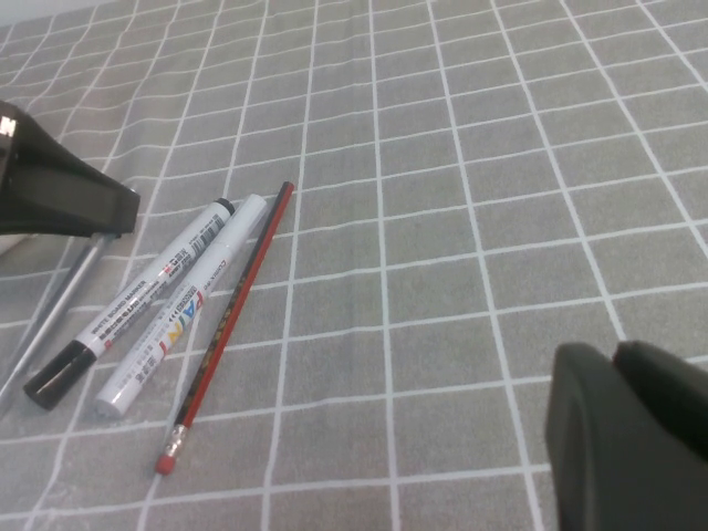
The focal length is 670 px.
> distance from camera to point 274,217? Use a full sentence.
The distance between the lens and point 274,217 is 37.7 centimetres.
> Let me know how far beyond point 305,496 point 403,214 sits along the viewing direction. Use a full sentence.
The difference in camera distance, point 403,214 minus point 305,496, is 11.2 centimetres.
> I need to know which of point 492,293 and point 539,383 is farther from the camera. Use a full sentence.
Of point 492,293 and point 539,383, the camera is farther from point 492,293.
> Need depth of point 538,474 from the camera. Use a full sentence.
The image puts point 538,474 at a depth of 23.5 centimetres.
